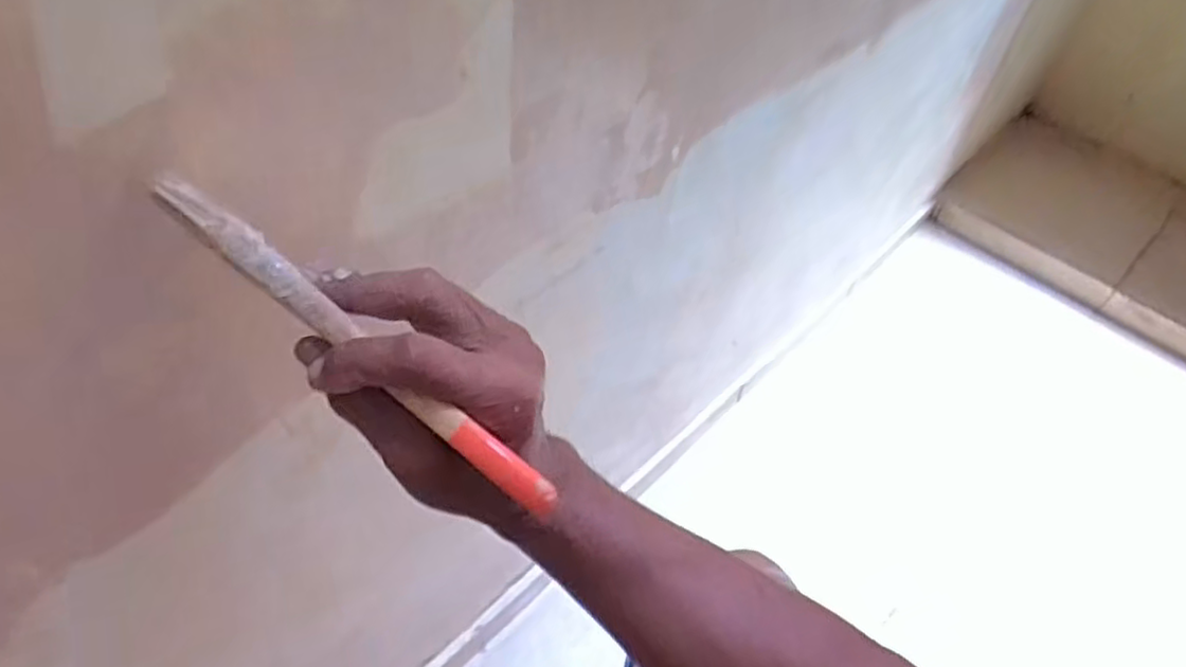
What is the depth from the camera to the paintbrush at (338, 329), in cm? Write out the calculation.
Edge pixels: (158, 176), (552, 504)
Real span across the line of sight ≈ 20.4 cm
Span in the image = sqrt((552 - 158)^2 + (504 - 176)^2) = 513 px
Focal length ≈ 750 px
Depth = focal length * real span / span in the image = 750 * 20.4 / 513 = 29.8 cm
